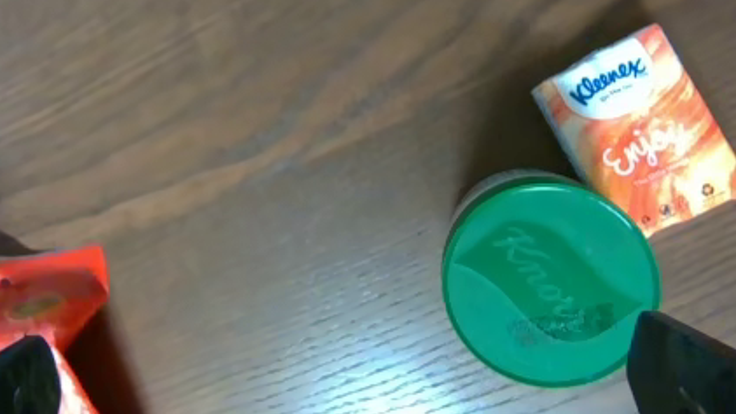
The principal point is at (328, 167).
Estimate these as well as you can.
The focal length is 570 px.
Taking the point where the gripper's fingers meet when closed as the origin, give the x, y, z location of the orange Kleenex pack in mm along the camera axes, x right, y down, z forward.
(121, -50, 121)
